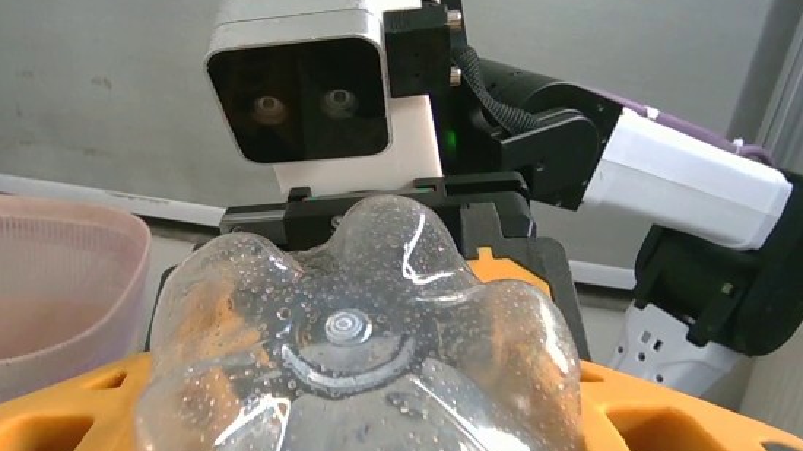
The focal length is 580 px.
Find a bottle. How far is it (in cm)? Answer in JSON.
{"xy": [354, 372], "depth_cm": 6.0}
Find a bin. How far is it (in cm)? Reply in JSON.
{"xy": [5, 257], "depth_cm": 55.7}
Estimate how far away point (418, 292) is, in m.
0.071
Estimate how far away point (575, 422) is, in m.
0.066
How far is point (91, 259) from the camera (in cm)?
55.8
